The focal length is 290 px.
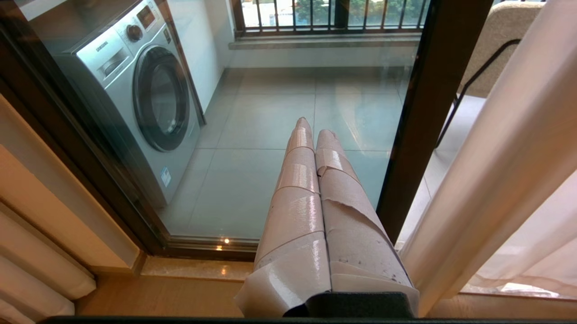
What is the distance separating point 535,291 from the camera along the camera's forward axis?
3.641 ft

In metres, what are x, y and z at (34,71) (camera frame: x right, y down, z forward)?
(-0.540, -0.208, 0.610)

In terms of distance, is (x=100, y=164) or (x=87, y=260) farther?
(x=87, y=260)

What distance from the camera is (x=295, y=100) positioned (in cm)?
66.4

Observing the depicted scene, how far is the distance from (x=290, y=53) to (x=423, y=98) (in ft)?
0.918

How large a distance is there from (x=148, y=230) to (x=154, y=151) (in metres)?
0.417

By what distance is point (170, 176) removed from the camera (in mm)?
949

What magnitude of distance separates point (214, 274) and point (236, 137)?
688 millimetres

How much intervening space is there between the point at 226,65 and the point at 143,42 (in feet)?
0.595

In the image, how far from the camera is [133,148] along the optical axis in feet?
2.858

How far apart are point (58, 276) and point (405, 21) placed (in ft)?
4.554

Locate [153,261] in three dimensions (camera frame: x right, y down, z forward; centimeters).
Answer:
(-59.6, 39.8, 127.2)

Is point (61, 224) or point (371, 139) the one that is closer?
point (371, 139)

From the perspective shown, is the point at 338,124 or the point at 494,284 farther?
the point at 494,284

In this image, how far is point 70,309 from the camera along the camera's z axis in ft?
3.818

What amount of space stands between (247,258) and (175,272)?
0.314 meters

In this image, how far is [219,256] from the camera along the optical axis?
48.04 inches

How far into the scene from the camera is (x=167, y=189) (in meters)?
1.010

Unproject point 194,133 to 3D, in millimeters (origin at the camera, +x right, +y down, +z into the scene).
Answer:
(-260, -98, 796)

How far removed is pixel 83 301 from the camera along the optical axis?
3.881 feet

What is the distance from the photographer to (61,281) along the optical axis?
111.2 centimetres
